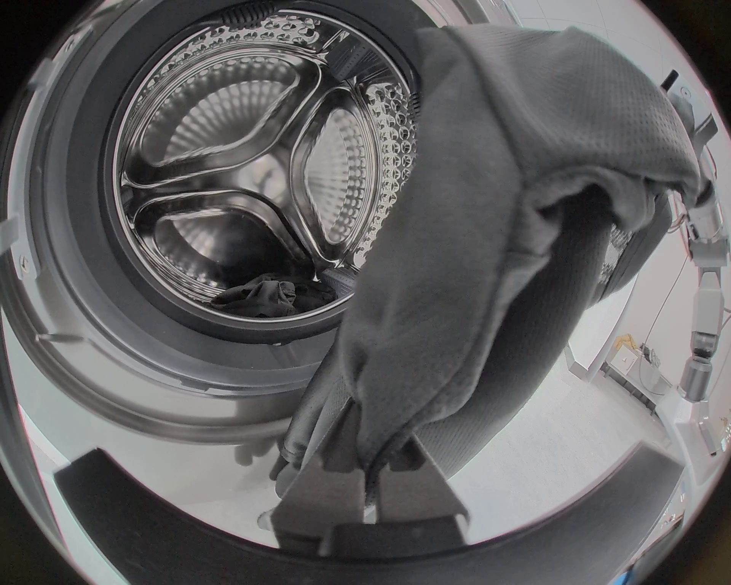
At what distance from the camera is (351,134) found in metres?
0.351

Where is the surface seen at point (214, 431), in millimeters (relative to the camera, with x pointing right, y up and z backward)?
(-135, -125, -127)

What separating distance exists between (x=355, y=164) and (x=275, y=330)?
38.3cm

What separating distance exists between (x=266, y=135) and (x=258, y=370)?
1.127ft

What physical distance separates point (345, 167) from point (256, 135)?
0.197 meters

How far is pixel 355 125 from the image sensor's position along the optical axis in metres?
0.342

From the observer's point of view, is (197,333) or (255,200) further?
(255,200)

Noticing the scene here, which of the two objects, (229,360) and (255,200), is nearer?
(229,360)

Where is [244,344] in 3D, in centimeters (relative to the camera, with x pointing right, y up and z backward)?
(-11.0, -4.8, -16.1)

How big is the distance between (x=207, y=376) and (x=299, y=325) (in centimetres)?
11.3

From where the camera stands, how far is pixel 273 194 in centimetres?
30.4

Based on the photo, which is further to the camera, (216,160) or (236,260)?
(236,260)

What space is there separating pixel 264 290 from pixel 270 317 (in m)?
0.036

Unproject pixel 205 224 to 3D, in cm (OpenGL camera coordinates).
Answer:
(-27.8, 11.9, -27.8)

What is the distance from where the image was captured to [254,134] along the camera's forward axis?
23.8 cm

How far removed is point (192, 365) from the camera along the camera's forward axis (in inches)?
3.73

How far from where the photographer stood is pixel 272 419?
16.9 cm

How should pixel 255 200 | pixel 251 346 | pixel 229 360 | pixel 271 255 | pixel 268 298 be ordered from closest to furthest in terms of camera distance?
pixel 229 360 → pixel 251 346 → pixel 268 298 → pixel 255 200 → pixel 271 255

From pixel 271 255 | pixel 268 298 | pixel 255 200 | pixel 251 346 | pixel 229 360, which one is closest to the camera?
pixel 229 360

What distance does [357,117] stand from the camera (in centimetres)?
33.5

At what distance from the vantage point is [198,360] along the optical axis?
0.098 m

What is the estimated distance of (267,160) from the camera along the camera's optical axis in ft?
0.879

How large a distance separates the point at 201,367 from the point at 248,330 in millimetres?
74
